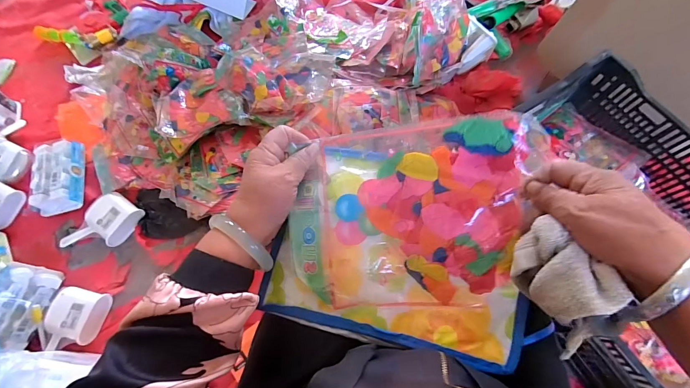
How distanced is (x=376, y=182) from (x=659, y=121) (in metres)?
0.702

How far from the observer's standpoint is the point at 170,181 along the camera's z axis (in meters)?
0.846

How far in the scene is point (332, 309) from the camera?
33.5 centimetres

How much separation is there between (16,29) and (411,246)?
4.786ft

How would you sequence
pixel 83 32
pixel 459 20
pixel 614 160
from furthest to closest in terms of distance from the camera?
pixel 83 32 → pixel 459 20 → pixel 614 160

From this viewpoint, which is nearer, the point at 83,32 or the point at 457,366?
the point at 457,366

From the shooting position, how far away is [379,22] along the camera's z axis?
3.280 ft

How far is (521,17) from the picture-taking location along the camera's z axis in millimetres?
1025

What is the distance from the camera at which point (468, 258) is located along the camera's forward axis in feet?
1.035

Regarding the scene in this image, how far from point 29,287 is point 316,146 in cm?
79.3

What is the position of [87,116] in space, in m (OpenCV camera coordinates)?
(-0.701, -0.209, 0.903)

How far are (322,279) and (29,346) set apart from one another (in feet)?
2.596

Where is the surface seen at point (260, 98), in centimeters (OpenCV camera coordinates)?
(-21.2, -23.9, 83.4)

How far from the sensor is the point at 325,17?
103.9 cm

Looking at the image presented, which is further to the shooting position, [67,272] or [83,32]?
[83,32]

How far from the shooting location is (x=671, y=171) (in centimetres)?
70.1

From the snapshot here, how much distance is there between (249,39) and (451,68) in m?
0.578

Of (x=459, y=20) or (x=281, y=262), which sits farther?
(x=459, y=20)

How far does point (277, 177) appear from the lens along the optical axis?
0.316m

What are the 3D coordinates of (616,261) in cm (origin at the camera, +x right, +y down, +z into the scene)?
(19.1, 4.7, 23.5)

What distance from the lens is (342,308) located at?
1.098ft

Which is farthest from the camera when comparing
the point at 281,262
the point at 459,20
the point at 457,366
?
the point at 459,20

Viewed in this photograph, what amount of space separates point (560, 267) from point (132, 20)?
123.9 cm
